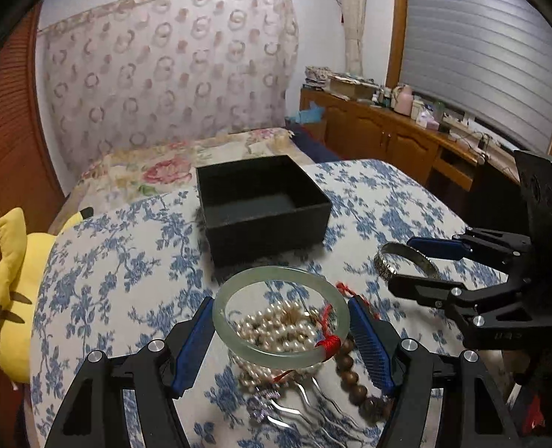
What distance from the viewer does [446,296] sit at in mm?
106

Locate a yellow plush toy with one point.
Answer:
(19, 285)

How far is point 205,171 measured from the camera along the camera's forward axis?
0.934 feet

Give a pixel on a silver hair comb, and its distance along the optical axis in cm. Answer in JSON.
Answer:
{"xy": [313, 408], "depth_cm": 12.8}

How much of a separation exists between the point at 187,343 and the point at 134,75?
2103 millimetres

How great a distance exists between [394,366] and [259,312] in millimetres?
136

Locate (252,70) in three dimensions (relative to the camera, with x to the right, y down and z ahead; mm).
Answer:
(-223, -1394, 1726)

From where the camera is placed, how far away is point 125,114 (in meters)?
1.47

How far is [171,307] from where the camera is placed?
19.1 centimetres

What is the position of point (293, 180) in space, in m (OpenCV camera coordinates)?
(0.024, -0.059, 0.306)

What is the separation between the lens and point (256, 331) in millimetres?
166

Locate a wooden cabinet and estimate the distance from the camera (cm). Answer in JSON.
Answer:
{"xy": [388, 136], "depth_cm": 133.4}

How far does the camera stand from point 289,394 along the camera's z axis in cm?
13.8

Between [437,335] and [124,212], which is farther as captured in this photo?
[124,212]

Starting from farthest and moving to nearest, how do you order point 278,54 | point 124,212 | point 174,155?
point 278,54 → point 174,155 → point 124,212

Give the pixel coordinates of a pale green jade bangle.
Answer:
[239, 341]

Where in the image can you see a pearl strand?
(279, 329)

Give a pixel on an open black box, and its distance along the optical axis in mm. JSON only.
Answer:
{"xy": [261, 208], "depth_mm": 312}

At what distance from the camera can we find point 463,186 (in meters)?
0.93

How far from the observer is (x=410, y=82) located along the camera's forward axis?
1402 mm

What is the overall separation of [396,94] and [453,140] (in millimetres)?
568

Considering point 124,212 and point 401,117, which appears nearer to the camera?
point 124,212

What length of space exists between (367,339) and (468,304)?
7.3cm
